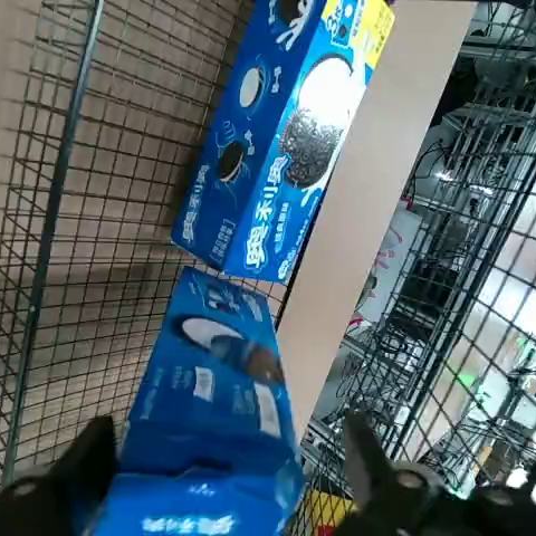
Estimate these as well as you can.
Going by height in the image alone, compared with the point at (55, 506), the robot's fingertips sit higher.
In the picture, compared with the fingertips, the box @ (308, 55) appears higher.
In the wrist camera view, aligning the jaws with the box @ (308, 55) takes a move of 34 millimetres to the right and 155 millimetres up.
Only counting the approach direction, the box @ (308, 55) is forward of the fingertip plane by 79 millimetres.
